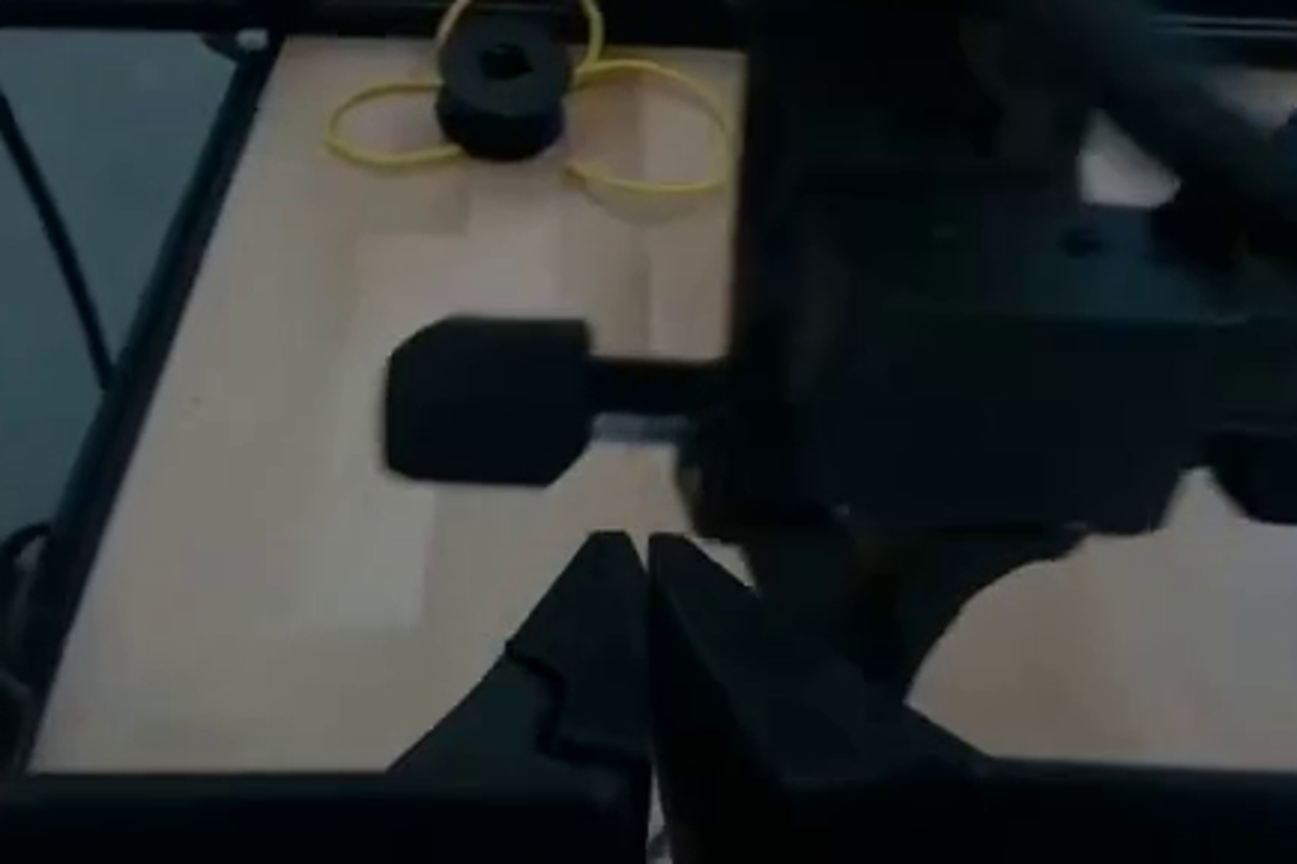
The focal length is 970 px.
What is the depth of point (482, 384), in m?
0.177
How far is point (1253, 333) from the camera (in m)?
0.117
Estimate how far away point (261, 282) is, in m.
0.436
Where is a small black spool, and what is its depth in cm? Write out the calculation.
Position in the image: (506, 61)
Edge pixels: (496, 160), (511, 17)
Apparent span = sqrt((511 - 496)^2 + (160 - 17)^2) = 144 px
Actual span ≈ 7.4 cm
Depth = focal length * actual span / apparent span = 970 * 7.4 / 144 = 49.8 cm
